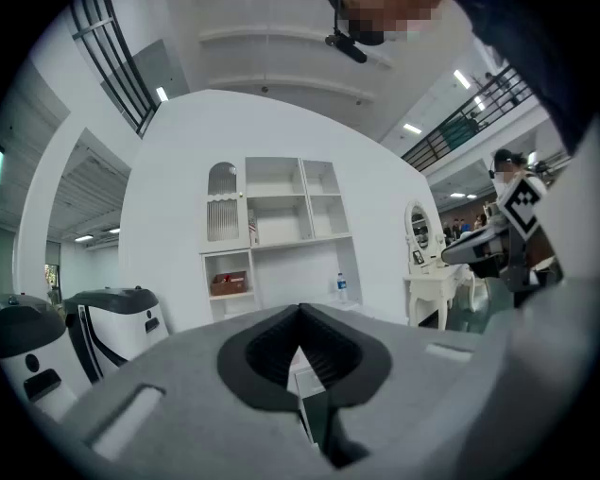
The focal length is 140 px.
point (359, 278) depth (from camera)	96cm
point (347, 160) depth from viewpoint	142cm
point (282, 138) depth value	128cm
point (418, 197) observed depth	165cm
